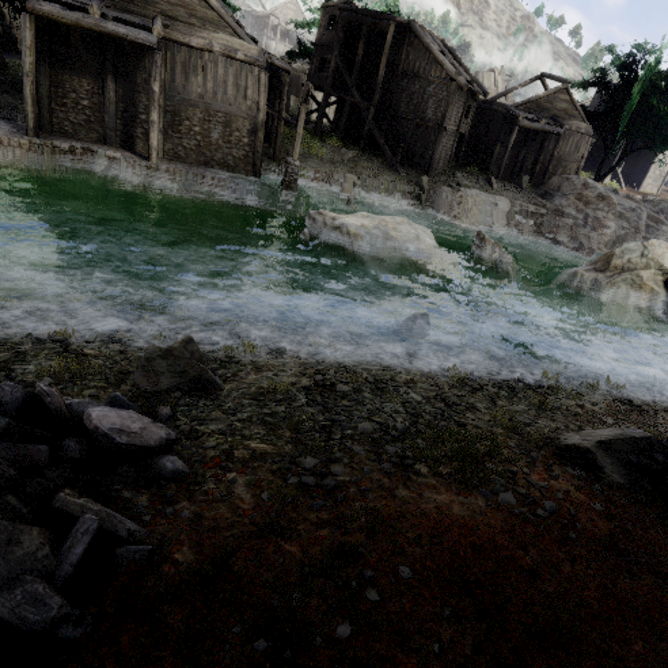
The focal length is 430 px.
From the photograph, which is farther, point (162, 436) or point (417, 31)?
point (417, 31)

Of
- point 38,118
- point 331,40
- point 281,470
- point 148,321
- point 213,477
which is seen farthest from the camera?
point 331,40

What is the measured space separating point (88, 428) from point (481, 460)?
4.44 meters

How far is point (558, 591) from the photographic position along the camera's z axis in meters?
3.26

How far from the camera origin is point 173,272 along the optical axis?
13.2 m

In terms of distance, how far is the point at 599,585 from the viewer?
11.3ft

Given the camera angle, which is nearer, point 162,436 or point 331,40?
point 162,436

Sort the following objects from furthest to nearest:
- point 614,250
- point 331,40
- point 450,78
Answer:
point 331,40
point 450,78
point 614,250

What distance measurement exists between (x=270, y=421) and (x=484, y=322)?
35.4ft

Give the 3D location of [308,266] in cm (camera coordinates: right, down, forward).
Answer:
(-91, -250, 1661)

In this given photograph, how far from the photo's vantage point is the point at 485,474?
16.0 feet

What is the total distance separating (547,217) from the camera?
112 ft

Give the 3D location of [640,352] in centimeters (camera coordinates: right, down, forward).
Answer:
(1086, 66, 1478)

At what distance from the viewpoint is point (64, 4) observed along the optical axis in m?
19.9

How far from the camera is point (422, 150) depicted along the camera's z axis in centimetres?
3416

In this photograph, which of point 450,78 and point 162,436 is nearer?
point 162,436

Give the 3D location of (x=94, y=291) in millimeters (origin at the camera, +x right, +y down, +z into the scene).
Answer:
(-5708, -994, 10821)

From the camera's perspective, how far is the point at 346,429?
19.0ft

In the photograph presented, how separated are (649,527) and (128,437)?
5.47 m

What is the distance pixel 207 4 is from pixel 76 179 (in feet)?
32.7

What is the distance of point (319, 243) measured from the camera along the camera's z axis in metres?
18.0

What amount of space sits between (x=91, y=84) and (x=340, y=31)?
20723 mm

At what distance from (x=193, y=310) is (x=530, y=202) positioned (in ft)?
110
